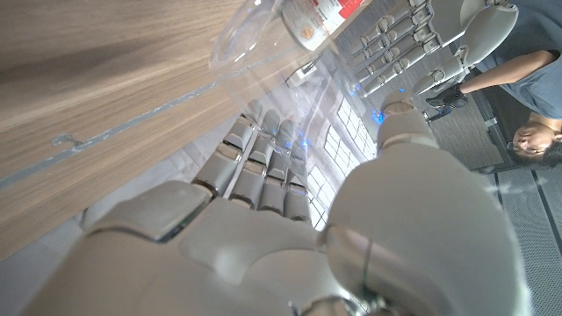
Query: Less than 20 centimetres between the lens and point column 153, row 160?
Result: no
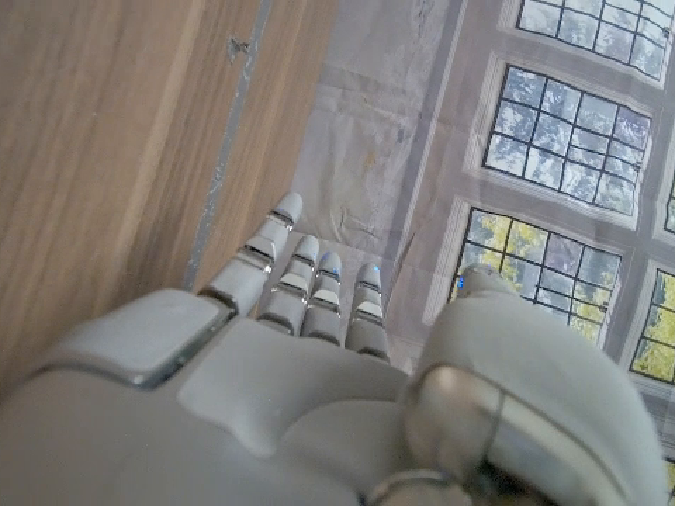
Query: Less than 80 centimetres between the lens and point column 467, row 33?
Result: yes
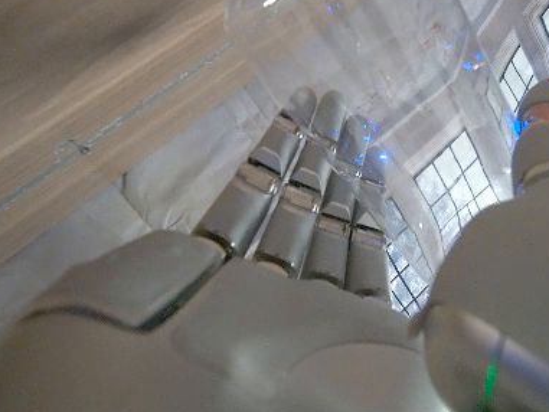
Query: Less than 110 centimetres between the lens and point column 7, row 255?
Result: yes
